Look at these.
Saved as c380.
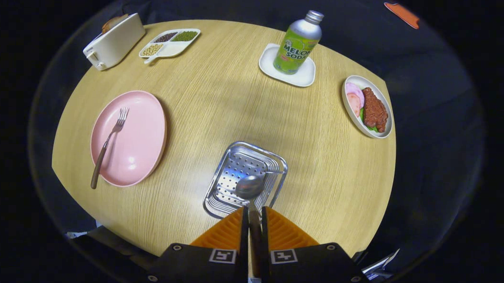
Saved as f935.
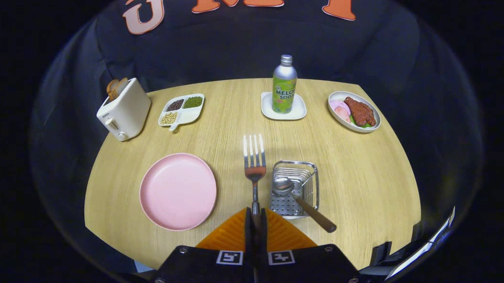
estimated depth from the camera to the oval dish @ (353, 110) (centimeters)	38.9
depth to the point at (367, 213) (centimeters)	23.6
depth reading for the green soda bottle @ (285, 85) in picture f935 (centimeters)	34.5
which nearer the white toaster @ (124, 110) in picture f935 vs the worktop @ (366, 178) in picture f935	worktop
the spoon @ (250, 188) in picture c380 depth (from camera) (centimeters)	23.8
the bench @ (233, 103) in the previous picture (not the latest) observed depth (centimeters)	28.6
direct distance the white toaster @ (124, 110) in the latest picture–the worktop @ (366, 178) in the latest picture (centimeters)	69.7
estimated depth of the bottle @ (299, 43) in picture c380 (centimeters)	20.6
